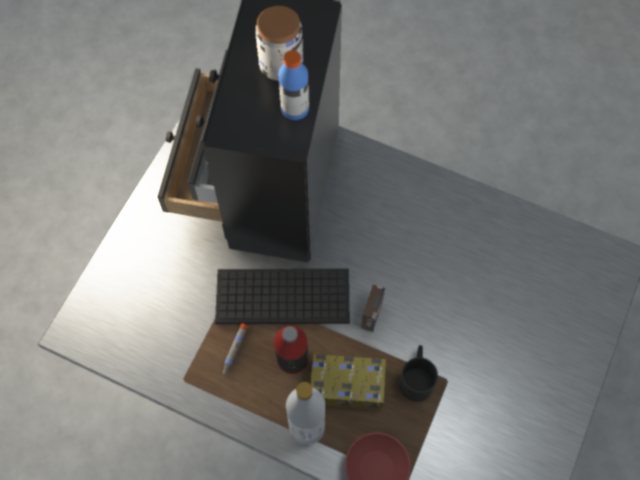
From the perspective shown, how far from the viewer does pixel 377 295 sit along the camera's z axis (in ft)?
6.247

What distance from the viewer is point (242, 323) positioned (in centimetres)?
196.7

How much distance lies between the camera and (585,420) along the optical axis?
188.1 cm

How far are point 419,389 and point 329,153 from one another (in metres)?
0.579

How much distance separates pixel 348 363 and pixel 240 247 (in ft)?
1.246

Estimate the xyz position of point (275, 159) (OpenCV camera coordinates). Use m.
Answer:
(-0.082, -0.148, 1.622)

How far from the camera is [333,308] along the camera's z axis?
1.971m

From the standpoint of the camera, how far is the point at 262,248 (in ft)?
6.602

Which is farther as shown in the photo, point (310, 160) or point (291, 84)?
point (310, 160)

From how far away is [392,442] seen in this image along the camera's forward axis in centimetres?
183.6

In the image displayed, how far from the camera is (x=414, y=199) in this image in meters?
2.104

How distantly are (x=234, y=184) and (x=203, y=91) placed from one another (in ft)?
1.396

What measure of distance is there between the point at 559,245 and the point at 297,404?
0.775m

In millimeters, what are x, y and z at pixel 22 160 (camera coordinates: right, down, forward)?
(-1004, -268, 2973)

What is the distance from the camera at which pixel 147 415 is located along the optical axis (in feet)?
8.562

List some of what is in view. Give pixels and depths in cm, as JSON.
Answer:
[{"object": "mug", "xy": [418, 378], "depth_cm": 191.6}, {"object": "box", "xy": [372, 308], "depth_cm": 189.2}]

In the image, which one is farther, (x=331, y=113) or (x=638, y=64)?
(x=638, y=64)

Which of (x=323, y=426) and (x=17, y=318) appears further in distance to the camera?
(x=17, y=318)
